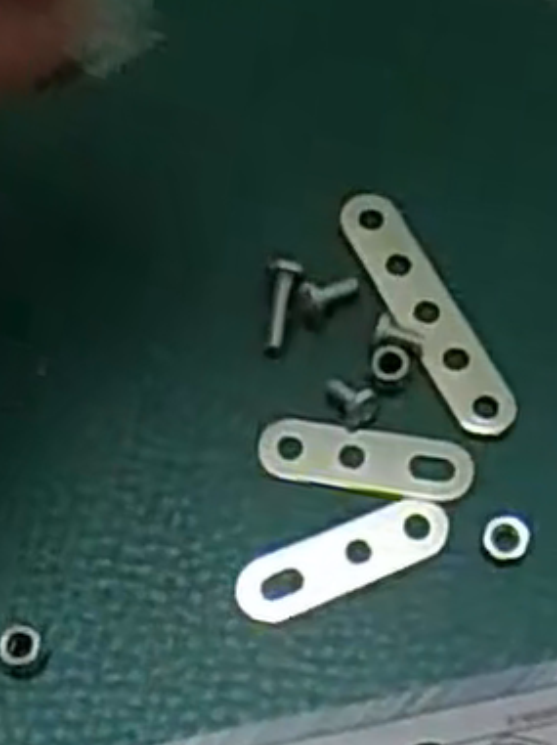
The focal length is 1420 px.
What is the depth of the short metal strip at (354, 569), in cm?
22.0
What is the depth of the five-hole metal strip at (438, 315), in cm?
23.6
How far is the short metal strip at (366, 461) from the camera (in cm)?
22.7
